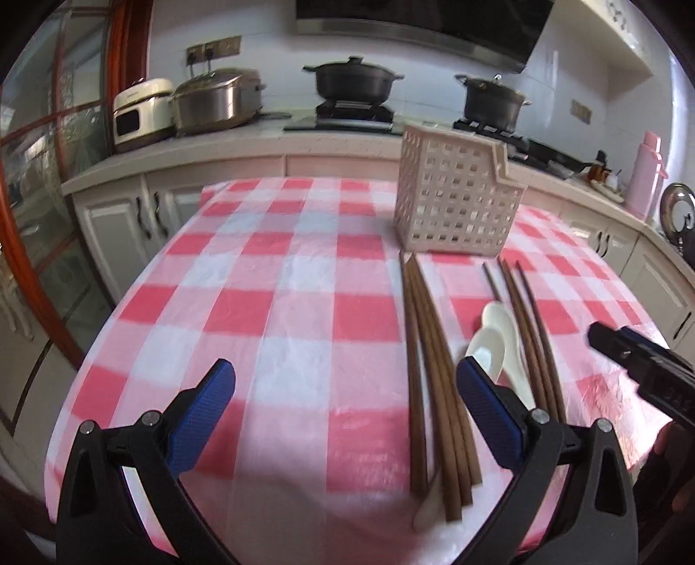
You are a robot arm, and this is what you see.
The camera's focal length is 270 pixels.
Between point (118, 260) and point (494, 210), the greater distance from the camera belongs to point (118, 260).
Between point (266, 301) and point (196, 127), the greater distance from the camera belongs to point (196, 127).
Between point (163, 266) and point (312, 474), the greater distance from the camera belongs to point (163, 266).
